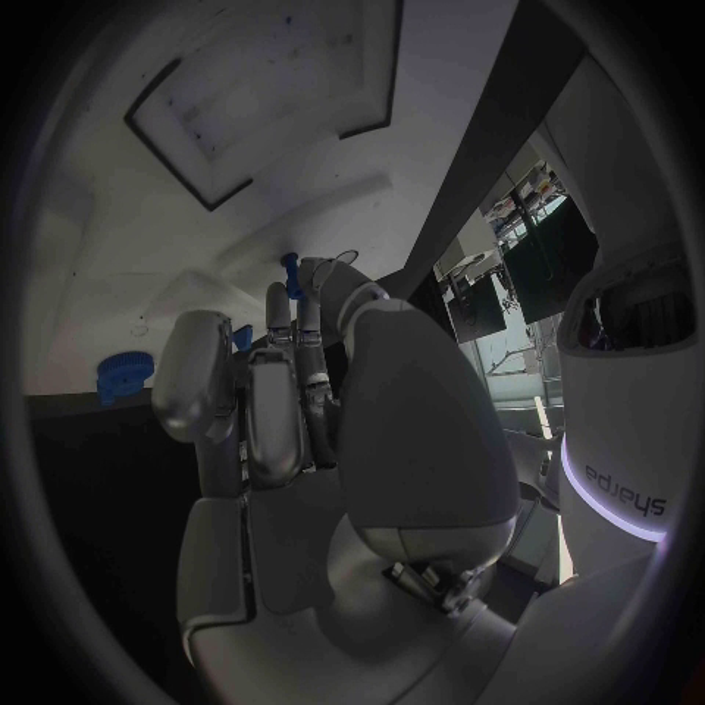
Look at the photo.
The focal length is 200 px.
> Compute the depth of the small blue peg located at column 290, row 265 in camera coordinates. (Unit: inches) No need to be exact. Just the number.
5
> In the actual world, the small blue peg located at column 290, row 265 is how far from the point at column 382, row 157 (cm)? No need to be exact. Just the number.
8
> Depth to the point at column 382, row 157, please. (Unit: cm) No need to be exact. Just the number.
8
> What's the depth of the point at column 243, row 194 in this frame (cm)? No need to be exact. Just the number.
7
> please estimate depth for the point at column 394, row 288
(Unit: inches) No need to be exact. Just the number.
14
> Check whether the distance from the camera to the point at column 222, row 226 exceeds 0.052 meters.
yes
